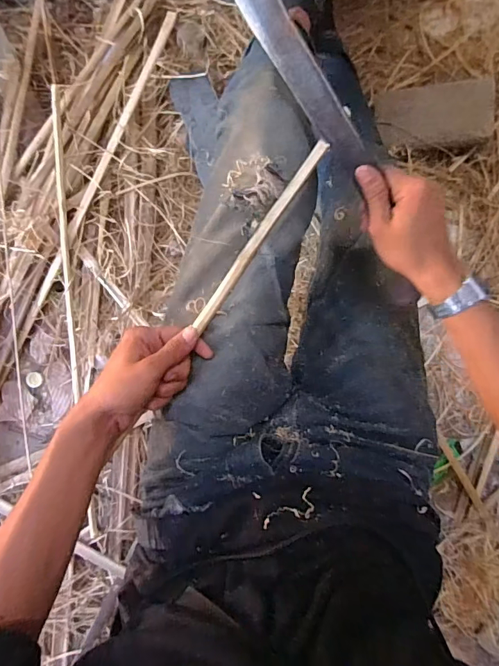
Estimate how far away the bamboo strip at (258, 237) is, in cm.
45.4
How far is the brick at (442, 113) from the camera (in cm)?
80.2
